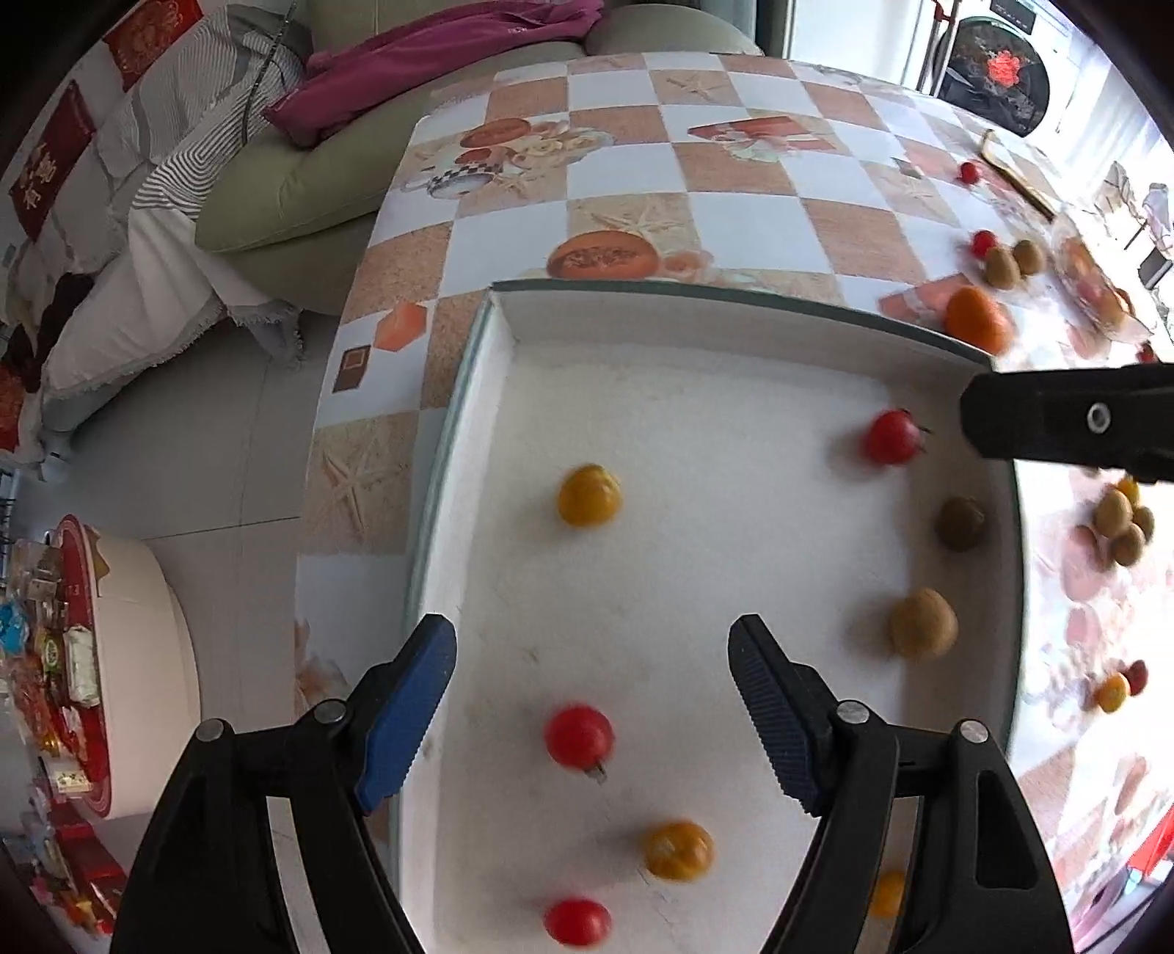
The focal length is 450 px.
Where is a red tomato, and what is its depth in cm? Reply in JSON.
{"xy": [892, 435], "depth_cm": 14.0}
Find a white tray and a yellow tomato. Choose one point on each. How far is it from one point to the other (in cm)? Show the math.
White tray: pixel (507, 323), depth ≈ 17.2 cm
Yellow tomato: pixel (589, 496), depth ≈ 14.6 cm
Gap in the image plane ≈ 7.8 cm
Depth gap = 17.2 − 14.6 = 2.6 cm
Distance = √(gap in the image plane² + depth gap²) = √(7.8² + 2.6²) = 8.2 cm
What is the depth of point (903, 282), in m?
0.177
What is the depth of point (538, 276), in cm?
19.8
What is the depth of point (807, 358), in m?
0.165
